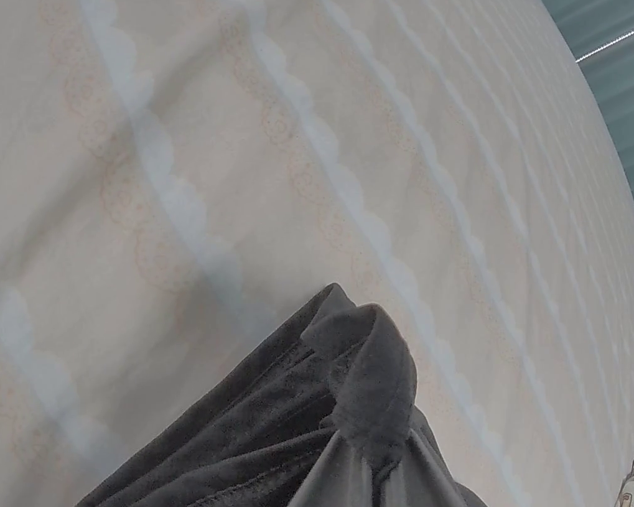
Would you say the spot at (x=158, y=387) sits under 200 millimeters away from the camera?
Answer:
yes
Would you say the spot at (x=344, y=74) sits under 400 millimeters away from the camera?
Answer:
yes
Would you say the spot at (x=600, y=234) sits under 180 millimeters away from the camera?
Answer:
no
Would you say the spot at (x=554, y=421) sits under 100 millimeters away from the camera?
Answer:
no
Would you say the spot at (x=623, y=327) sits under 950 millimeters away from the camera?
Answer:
yes
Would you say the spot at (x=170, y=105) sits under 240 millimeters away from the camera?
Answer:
yes
